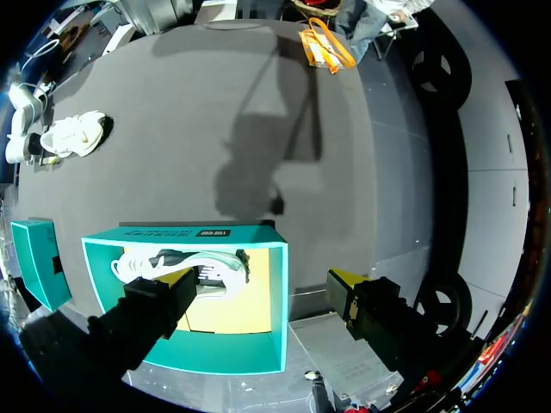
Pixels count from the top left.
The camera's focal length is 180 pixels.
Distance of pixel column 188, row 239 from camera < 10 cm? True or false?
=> false
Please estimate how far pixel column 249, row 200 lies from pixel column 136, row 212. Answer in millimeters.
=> 267 mm
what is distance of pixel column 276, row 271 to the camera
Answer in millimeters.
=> 294 mm
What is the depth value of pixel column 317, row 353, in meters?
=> 0.267 m
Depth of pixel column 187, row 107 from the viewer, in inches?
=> 13.4 in
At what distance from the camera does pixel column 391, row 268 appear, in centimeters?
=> 134.5 cm
